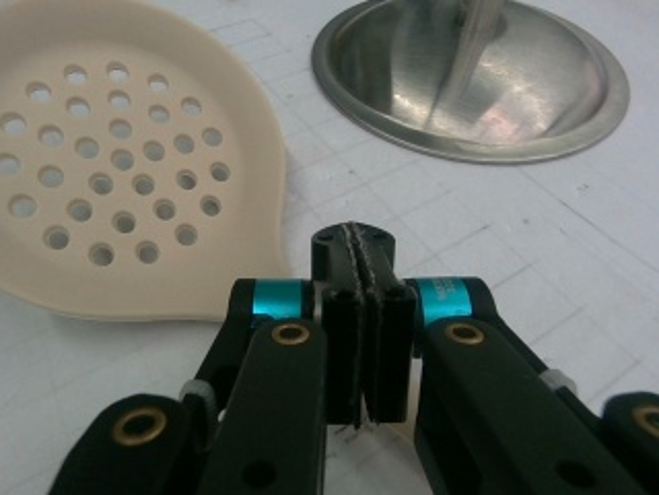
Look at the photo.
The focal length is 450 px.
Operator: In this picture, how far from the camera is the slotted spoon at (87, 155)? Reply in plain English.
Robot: Approximately 13.3cm.
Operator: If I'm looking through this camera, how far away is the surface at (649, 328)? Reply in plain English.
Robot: About 13.6cm.
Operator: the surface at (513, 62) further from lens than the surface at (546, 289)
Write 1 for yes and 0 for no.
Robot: 1
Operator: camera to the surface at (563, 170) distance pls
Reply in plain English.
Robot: 17.7cm.
